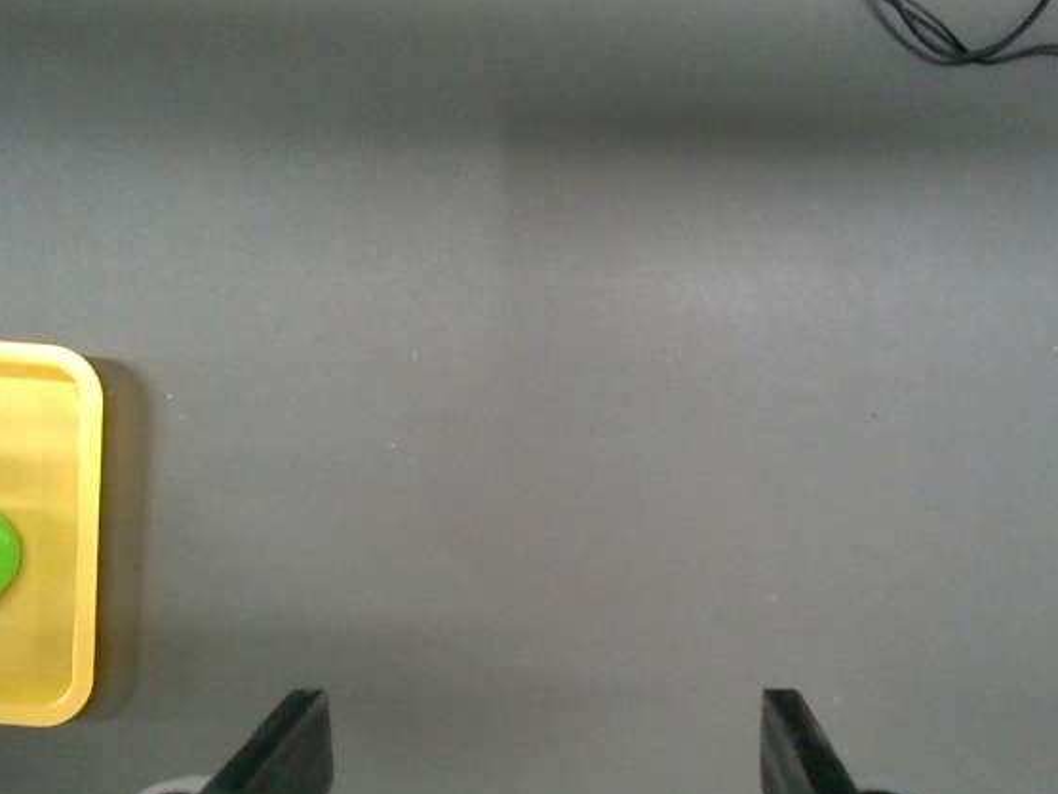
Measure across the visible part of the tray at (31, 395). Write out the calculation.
Real size ≈ 26.6 cm
Edges: (34, 345), (34, 724)
Size in pixels = 724 − 345 = 379 px
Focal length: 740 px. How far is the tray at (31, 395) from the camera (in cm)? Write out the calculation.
Depth = focal length × real size ÷ size in pixels = 740 × 26.6 ÷ 379 = 51.9 cm
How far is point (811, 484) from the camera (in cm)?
52.4
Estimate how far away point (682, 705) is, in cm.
53.5
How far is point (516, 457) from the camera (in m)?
0.53
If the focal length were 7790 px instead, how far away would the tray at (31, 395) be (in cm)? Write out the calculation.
Depth = focal length × real size ÷ size in pixels = 7790 × 26.6 ÷ 379 = 546.7 cm
